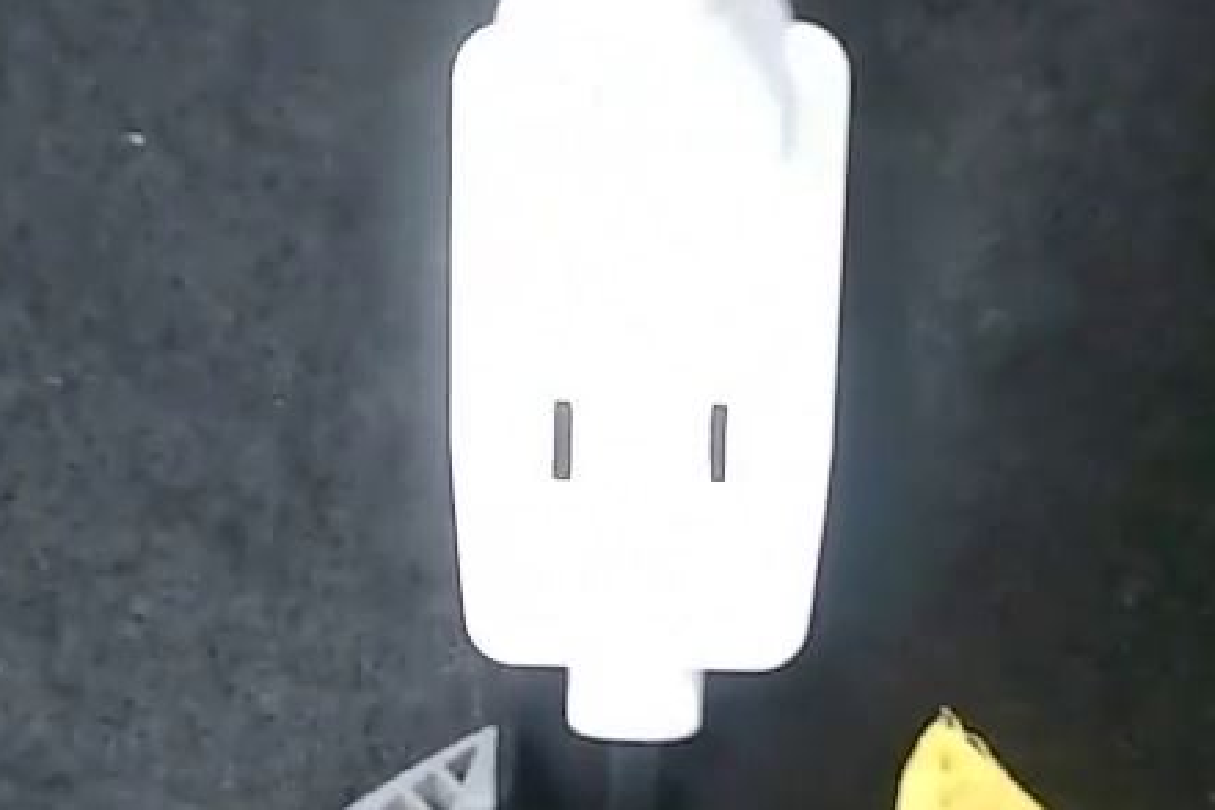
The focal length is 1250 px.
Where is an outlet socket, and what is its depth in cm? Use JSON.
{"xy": [643, 345], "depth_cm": 8.9}
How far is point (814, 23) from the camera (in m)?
0.104
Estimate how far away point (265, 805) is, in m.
0.123
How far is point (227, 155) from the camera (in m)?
0.110
